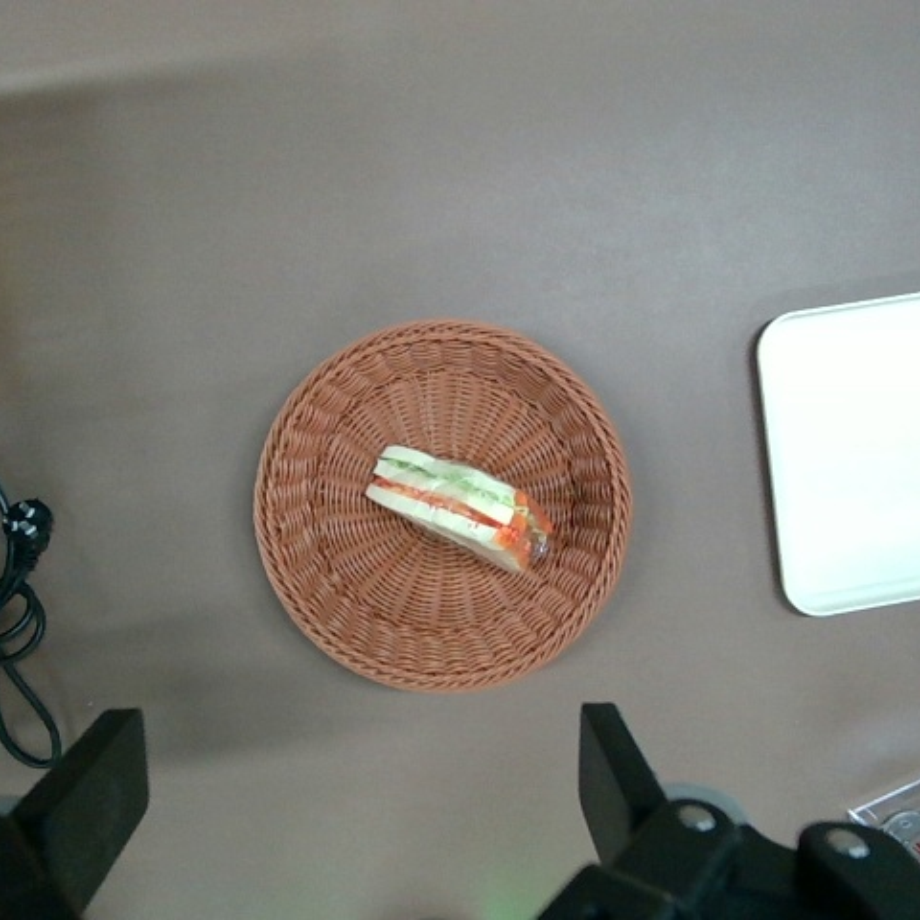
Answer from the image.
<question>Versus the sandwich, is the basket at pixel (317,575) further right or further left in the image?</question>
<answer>left</answer>
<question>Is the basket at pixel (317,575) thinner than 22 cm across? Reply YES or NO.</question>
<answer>NO</answer>
